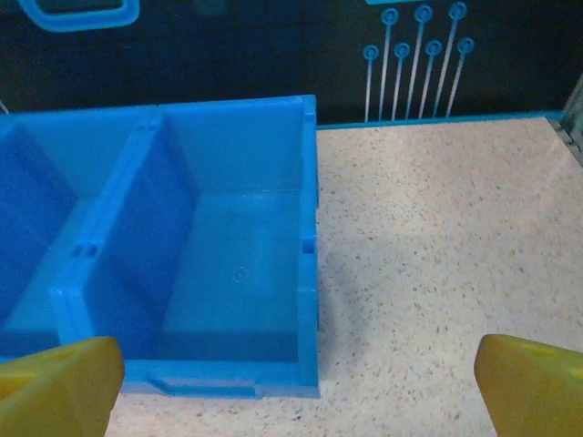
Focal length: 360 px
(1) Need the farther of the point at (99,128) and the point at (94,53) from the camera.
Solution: The point at (94,53).
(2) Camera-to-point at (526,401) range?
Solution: 75 mm.
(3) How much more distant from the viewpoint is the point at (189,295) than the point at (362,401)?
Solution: 67 mm.
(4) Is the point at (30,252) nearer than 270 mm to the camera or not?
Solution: No.
